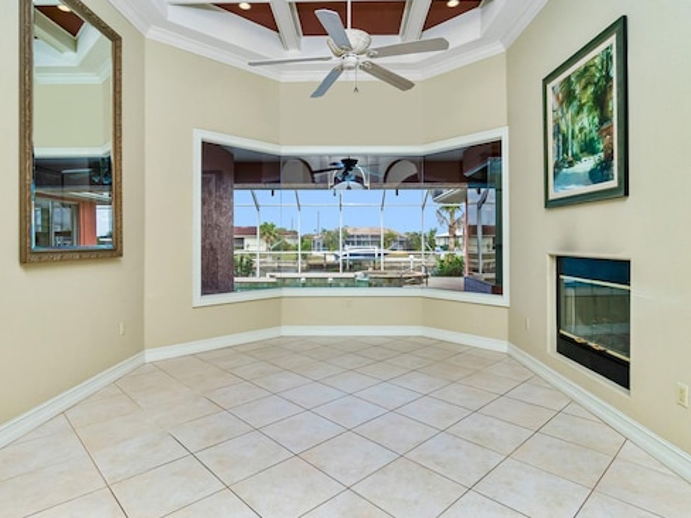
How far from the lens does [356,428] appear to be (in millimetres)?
2650

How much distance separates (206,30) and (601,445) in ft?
16.4

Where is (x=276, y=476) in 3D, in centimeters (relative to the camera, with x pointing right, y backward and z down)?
(-36, -212, 114)

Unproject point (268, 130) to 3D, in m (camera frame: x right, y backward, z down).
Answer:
(-0.97, -4.87, -1.62)

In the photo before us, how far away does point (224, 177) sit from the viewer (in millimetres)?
4674

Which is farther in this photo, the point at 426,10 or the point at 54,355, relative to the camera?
the point at 426,10

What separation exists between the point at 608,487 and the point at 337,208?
4.47 m

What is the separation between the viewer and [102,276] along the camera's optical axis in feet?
11.2

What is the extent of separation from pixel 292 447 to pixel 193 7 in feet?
14.1

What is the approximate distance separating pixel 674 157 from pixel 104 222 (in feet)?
13.5

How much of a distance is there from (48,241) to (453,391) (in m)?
3.29

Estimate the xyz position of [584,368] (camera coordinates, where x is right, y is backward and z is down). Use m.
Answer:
(1.84, -3.03, 0.84)

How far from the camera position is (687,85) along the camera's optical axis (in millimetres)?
1981

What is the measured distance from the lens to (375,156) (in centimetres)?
514

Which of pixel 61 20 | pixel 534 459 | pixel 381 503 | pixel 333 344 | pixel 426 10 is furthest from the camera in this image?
pixel 333 344

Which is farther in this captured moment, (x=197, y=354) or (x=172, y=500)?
(x=197, y=354)

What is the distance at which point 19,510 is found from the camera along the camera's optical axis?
1.88 meters

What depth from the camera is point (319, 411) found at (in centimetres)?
292

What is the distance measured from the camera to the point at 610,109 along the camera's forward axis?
2559 millimetres

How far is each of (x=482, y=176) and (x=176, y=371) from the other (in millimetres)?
3918

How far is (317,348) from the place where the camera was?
15.0 feet

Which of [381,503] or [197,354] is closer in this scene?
[381,503]

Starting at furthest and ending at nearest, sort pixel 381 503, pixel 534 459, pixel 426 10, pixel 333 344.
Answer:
pixel 333 344
pixel 426 10
pixel 534 459
pixel 381 503
